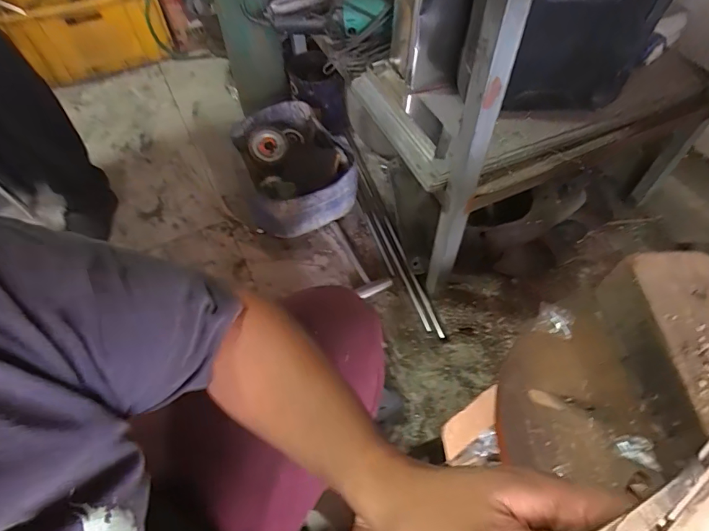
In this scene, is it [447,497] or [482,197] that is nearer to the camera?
[447,497]

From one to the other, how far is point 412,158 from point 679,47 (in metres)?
0.773

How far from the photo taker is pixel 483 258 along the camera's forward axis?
3.581 ft

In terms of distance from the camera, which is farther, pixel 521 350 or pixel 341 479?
pixel 521 350

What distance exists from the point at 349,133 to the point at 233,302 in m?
1.201

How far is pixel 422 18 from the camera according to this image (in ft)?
2.618

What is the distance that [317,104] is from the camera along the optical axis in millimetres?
1371

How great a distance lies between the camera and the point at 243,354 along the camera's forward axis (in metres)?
0.370

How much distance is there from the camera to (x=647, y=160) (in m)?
1.112

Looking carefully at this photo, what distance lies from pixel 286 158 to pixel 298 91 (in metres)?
0.296

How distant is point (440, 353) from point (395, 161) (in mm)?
589

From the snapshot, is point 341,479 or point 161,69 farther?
point 161,69

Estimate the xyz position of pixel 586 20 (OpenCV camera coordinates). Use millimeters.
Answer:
(373, -395, 695)

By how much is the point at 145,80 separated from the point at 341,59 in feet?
3.294

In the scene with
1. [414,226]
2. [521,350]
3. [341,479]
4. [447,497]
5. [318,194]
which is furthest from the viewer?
[414,226]

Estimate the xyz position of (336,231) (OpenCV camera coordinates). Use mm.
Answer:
(-50, -96, 1239)

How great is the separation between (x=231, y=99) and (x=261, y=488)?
146.0 cm

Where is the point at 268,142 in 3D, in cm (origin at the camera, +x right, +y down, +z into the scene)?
(-23.6, -33.9, 120.1)

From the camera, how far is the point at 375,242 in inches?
47.83

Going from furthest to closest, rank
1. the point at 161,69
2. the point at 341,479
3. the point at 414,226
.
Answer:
1. the point at 161,69
2. the point at 414,226
3. the point at 341,479

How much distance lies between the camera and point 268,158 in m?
1.166

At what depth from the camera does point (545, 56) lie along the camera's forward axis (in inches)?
29.53

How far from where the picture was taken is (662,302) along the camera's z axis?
1.272 ft
